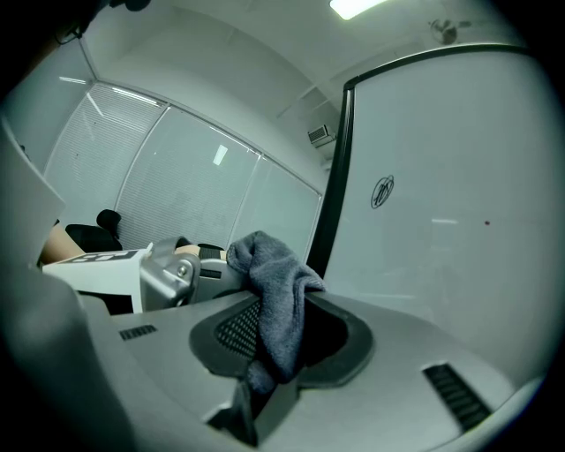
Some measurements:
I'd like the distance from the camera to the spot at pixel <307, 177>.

Its depth is about 1.78 m.

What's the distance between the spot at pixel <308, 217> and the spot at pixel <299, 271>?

It comes to 1.81 m.

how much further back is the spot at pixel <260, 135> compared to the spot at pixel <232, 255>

About 1.23 m further away.

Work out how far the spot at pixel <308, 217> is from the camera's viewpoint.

Its depth is about 1.86 m.

